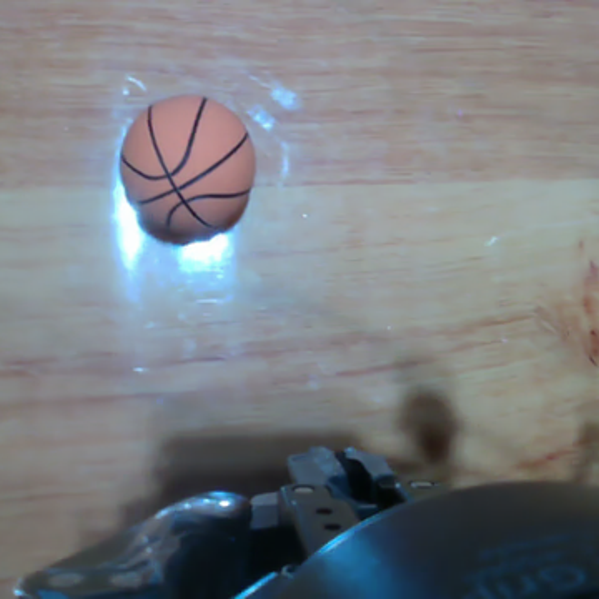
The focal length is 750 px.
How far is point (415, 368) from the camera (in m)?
0.369
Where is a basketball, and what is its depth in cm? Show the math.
Location: (188, 143)
Opposite edges: (171, 99), (206, 238)
Size in pixels = √((206 − 171)² + (238 − 99)²) = 143 px
True size ≈ 6.1 cm
Depth = focal length × true size ÷ size in pixels = 750 × 6.1 ÷ 143 = 32.0 cm
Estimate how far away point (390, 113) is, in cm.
37.0
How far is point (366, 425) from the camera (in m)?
0.368
